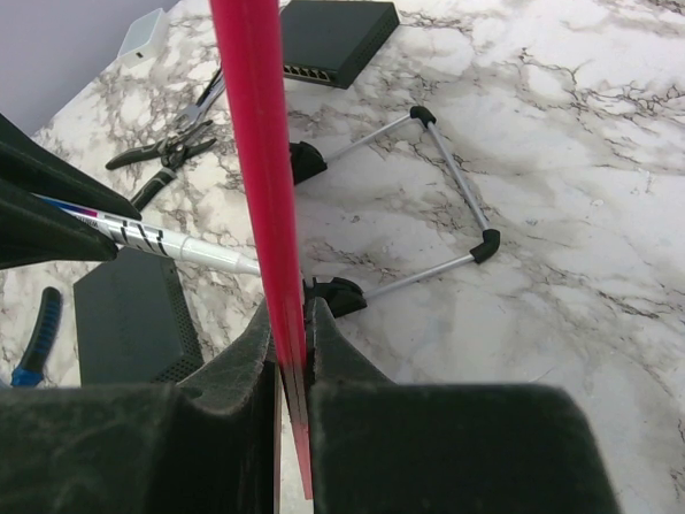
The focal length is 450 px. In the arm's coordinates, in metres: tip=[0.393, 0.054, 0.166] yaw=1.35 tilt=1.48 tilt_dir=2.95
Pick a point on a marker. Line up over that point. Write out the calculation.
Marker: pixel (131, 234)
Spot straight below the gripper: (416, 417)
Error right in the image ~ -0.056 m
Error up in the image ~ 0.029 m
Image right, in the arm's axes = (cos(yaw), sin(yaw)) = (cos(1.35), sin(1.35)) = (0.219, 0.976)
Image up, in the arm's axes = (-sin(yaw), cos(yaw)) = (-0.976, 0.219)
Move = error right * image right + error up * image up = -0.056 * (0.219, 0.976) + 0.029 * (-0.976, 0.219) = (-0.041, -0.048) m
New position = tip + move = (0.393, 0.054) + (-0.041, -0.048) = (0.352, 0.006) m
Length of the move = sqrt((-0.041)**2 + (-0.048)**2) = 0.063 m
Lined up to begin with (within 0.02 m)? 0.063 >= 0.02, so no
